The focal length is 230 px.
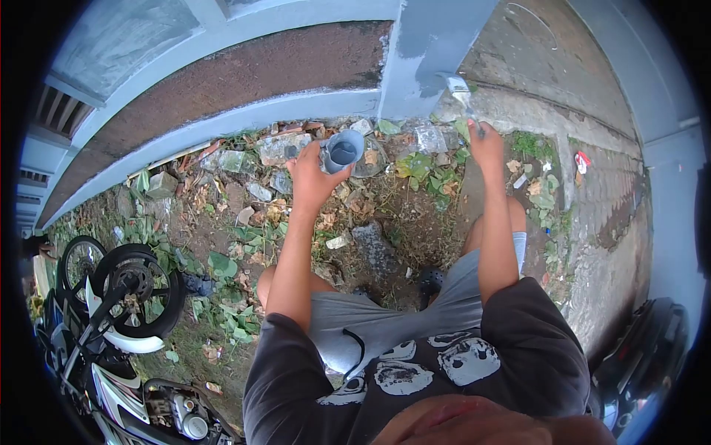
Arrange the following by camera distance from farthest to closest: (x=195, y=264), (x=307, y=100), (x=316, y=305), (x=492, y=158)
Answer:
1. (x=195, y=264)
2. (x=307, y=100)
3. (x=316, y=305)
4. (x=492, y=158)

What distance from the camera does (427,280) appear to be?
855mm

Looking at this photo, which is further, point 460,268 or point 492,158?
point 460,268

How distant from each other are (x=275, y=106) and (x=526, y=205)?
1.163 m

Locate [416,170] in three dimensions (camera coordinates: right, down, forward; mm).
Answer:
(189, -187, 821)

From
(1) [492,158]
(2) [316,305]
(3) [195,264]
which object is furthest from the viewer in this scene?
(3) [195,264]

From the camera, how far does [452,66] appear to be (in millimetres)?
446

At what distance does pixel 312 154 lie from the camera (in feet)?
1.308

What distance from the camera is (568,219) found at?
0.899m

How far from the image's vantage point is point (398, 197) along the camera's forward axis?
851 millimetres

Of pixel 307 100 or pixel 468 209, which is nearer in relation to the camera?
pixel 307 100

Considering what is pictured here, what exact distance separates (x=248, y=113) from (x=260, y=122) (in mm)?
67

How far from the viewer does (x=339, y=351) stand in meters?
0.442

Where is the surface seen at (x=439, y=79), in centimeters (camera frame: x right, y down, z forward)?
(20.3, -38.4, 51.0)

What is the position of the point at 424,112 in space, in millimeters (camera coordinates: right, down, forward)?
(205, -373, 707)

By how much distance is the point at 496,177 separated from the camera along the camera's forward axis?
385 mm

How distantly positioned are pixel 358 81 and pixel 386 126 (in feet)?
0.705

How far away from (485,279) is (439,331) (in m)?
0.173

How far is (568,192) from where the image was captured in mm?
847

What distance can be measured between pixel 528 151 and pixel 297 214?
3.572 feet

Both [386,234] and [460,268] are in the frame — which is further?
[386,234]

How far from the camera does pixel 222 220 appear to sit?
82.8 cm

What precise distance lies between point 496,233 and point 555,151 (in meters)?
0.966
